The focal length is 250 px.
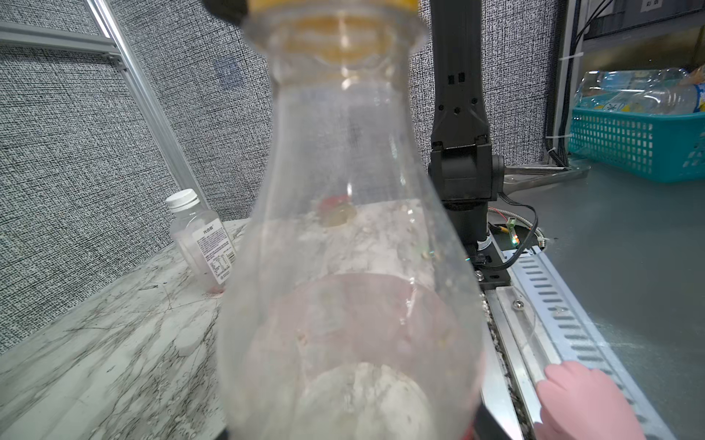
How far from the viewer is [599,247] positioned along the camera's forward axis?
0.306 meters

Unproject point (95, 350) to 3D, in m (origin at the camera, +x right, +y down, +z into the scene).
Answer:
(-0.385, 0.172, 0.356)

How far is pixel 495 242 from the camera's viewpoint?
1.191ft

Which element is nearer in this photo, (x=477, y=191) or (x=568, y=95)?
(x=477, y=191)

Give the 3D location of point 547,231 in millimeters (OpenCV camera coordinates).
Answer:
(270, 11, 356)

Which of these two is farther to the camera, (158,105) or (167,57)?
(158,105)

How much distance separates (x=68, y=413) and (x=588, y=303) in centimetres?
56.8

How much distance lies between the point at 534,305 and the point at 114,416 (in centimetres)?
45.3

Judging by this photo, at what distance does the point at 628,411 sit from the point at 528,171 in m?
0.474

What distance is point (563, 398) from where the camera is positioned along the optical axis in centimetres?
14.0

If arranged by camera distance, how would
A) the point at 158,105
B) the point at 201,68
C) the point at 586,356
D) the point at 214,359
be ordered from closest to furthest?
the point at 586,356, the point at 214,359, the point at 201,68, the point at 158,105

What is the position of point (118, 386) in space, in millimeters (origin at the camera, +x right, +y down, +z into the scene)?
(-287, 180, 290)

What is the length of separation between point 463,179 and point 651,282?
0.207m

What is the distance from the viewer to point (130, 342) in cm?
35.6

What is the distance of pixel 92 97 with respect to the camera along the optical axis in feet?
1.820

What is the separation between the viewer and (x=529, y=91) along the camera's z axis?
1.756 feet

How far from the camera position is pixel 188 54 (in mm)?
590

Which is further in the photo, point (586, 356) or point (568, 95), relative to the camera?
point (568, 95)

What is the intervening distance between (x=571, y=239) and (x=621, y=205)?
127mm

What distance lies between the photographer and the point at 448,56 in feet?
0.854

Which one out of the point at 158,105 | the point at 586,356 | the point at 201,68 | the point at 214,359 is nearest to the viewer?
the point at 586,356

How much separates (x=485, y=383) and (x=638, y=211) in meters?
0.356

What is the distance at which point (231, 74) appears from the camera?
23.44 inches
